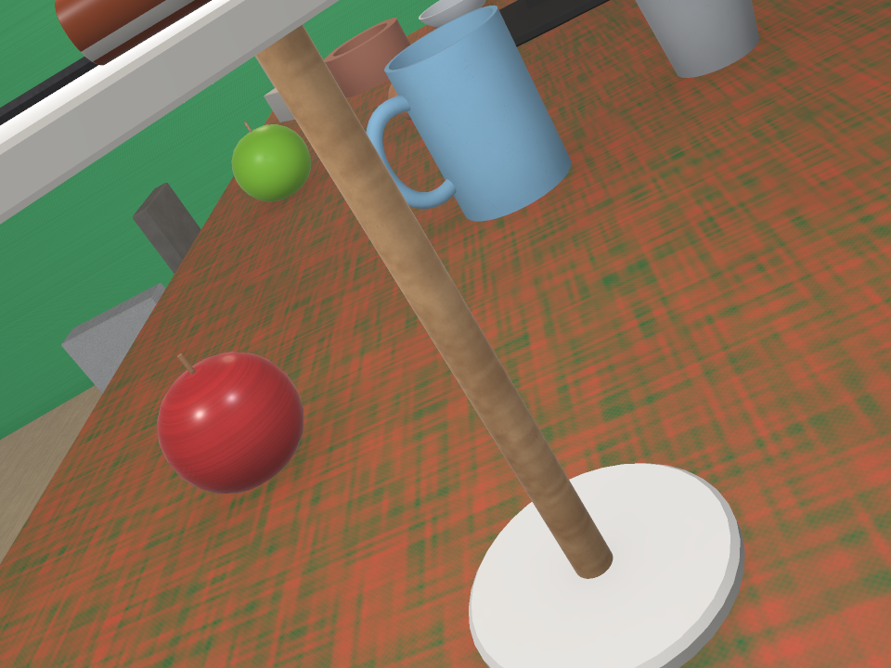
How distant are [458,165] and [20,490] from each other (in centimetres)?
291.2

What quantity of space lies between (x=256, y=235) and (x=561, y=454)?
51.9 cm

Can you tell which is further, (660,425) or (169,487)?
(169,487)

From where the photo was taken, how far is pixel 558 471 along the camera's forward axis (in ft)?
0.807

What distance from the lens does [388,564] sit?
0.326 m

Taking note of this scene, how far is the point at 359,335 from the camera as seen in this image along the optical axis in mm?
504

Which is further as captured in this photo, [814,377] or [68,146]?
[814,377]

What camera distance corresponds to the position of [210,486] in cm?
39.8

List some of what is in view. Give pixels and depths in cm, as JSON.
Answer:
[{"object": "mug", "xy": [474, 118], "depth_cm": 51.0}]

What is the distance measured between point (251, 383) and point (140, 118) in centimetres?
27.9

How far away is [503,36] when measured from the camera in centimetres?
50.9

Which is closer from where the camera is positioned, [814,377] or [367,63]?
[814,377]

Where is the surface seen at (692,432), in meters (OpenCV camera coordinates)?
(0.083, 0.033, 0.303)

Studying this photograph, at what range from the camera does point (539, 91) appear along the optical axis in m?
0.716

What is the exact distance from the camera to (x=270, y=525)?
1.271 ft

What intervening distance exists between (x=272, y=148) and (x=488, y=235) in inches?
13.35

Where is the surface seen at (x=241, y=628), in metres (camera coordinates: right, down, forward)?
(-0.076, 0.111, 0.338)

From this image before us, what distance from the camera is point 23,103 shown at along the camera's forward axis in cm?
19.9
